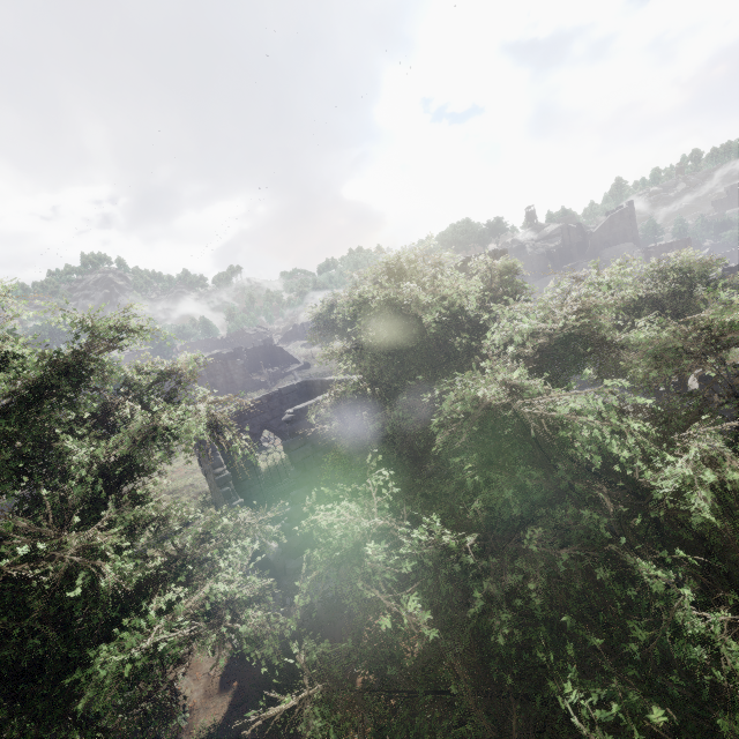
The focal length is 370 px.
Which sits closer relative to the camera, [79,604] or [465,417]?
[465,417]

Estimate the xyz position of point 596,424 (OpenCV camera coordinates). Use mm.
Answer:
(1775, 429, 2891)

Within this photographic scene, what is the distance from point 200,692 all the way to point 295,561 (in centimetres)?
365

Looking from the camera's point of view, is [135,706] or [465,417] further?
[135,706]

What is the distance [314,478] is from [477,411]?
33.3 ft

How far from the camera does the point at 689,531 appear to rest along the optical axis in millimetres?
3492

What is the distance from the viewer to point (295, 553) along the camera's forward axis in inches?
463

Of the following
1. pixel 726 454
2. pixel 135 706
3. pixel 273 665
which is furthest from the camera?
pixel 273 665

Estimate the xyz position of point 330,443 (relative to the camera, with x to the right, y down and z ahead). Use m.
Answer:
(-1.33, 2.57, 12.74)

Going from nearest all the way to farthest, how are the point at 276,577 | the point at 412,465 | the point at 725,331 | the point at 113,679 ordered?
1. the point at 113,679
2. the point at 725,331
3. the point at 412,465
4. the point at 276,577

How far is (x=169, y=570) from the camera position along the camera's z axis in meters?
4.99

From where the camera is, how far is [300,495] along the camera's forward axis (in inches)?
469

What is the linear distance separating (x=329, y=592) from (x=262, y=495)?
7.63 meters

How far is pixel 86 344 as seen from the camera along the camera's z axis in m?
5.78

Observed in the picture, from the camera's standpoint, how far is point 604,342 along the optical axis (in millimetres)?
6680

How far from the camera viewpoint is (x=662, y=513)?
319 centimetres

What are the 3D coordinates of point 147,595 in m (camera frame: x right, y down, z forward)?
(-2.56, 2.60, 4.26)

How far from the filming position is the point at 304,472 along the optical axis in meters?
12.1

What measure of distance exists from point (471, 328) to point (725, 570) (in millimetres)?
5225

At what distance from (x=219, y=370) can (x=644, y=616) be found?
46554mm

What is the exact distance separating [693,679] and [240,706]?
9316 millimetres

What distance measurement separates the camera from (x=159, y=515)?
23.7ft

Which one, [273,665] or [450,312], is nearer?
[450,312]
